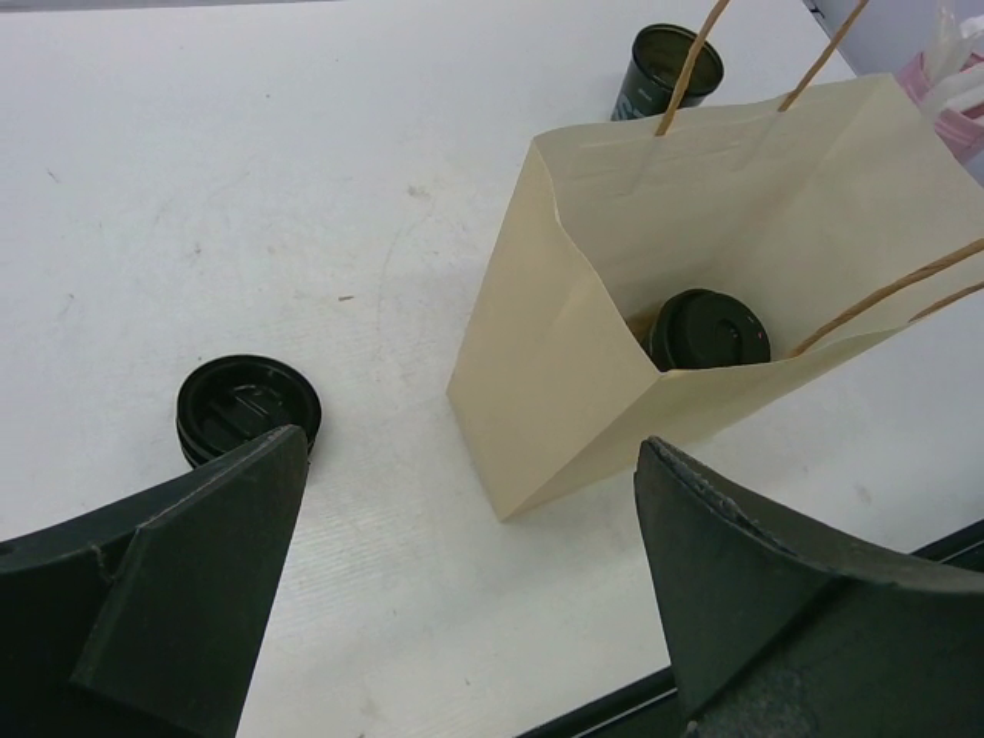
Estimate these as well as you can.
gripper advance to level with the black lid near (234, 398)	16.6 centimeters
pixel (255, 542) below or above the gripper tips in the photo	below
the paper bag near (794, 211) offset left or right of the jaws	right 18.9 centimeters
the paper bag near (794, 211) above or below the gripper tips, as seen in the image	above
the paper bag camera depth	36.9 centimeters
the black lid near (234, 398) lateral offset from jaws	left 17.2 centimeters
